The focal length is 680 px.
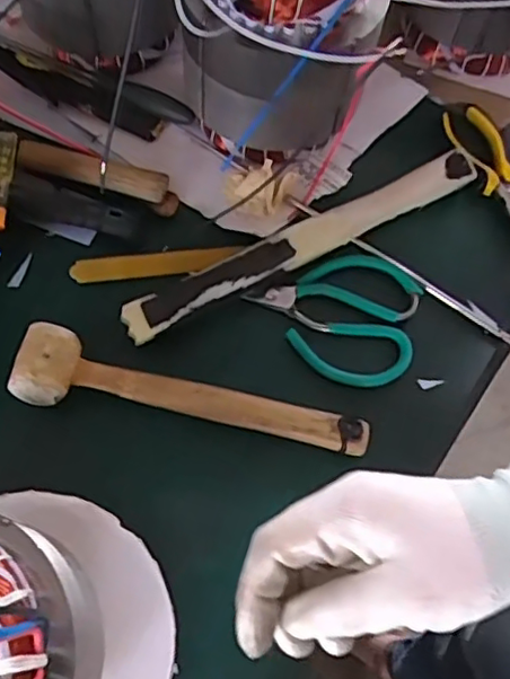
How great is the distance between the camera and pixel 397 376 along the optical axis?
0.54 m

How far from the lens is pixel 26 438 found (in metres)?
0.49

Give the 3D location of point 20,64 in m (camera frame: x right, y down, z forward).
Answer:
(-0.218, -0.255, 0.615)

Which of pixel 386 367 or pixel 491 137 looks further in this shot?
pixel 491 137

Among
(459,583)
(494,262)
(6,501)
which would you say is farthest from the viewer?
(494,262)

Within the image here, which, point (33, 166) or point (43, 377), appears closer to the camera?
point (43, 377)

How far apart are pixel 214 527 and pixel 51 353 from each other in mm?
172

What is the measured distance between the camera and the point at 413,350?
0.55 metres

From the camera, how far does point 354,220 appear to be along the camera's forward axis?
0.57 m

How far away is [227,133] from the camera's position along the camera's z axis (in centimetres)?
57.4

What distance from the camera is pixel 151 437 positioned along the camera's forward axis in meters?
0.49

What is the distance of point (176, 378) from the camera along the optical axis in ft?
1.68

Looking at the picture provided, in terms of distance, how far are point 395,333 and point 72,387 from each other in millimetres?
258

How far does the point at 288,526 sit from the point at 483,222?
1.316 feet

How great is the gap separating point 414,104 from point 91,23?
0.31m

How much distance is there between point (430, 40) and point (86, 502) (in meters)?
0.54

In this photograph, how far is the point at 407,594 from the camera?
281 mm

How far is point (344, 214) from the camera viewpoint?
56.1 centimetres

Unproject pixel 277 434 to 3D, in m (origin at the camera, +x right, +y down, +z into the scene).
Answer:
(0.016, 0.071, 0.506)

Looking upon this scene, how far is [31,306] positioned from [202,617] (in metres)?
0.27

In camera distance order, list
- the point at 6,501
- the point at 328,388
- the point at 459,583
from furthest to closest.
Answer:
the point at 328,388 → the point at 6,501 → the point at 459,583

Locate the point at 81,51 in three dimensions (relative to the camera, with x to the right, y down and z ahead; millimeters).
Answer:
(-159, -264, 608)

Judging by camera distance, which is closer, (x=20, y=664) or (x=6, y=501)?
(x=20, y=664)
